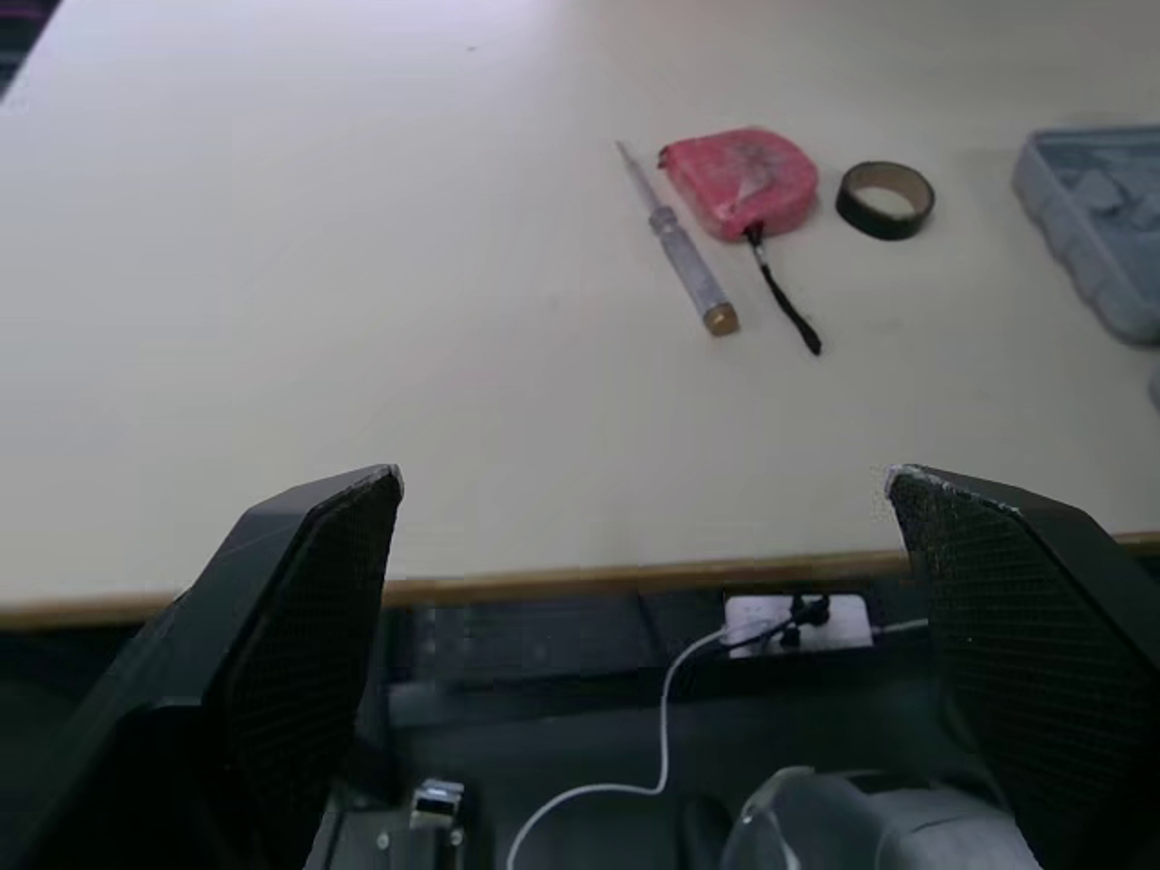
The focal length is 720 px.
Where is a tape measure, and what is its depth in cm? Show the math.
Position in the image: (740, 182)
Edge pixels: (681, 193), (815, 172)
Apparent size = √((815 - 681)² + (193 - 172)²) = 136 px
Physical size ≈ 6.0 cm
Depth = focal length · physical size / apparent size = 720 · 6.0 / 136 = 31.8 cm
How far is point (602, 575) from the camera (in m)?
0.232
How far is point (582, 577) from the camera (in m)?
0.231
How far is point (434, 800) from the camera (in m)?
0.765
